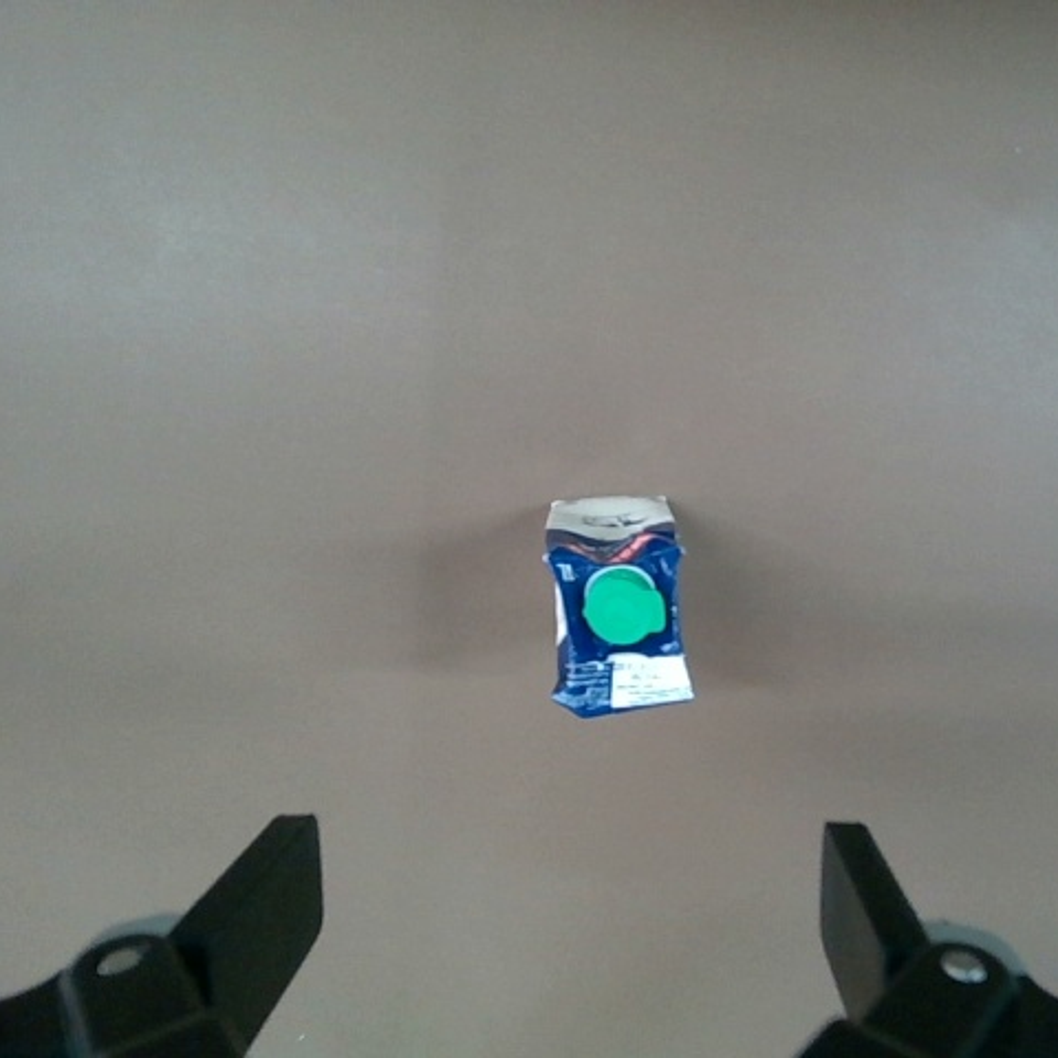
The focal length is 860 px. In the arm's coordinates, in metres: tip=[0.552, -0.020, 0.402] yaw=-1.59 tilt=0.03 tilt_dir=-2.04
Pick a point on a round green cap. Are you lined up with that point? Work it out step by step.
Round green cap: at (622, 607)
Going straight down, the gripper lands at: (592, 604)
Offset right in the picture ≈ 0.014 m
Offset up in the picture ≈ -0.002 m
Picture right, in the arm's axes = (cos(yaw), sin(yaw)) = (cos(-1.59), sin(-1.59)) = (-0.019, -1.000)
Picture up, in the arm's axes = (-sin(yaw), cos(yaw)) = (1.000, -0.019)
Move = offset right · picture right + offset up · picture up = 0.014 · (-0.019, -1.000) + (-0.002) · (1.000, -0.019) = (-0.002, -0.014) m
Target = tip + move = (0.552, -0.020) + (-0.002, -0.014) = (0.550, -0.034) m
Distance to move = √((-0.002)² + (-0.014)²) = 0.014 m
Lined up (within 0.02 m)? 0.014 < 0.02, so yes
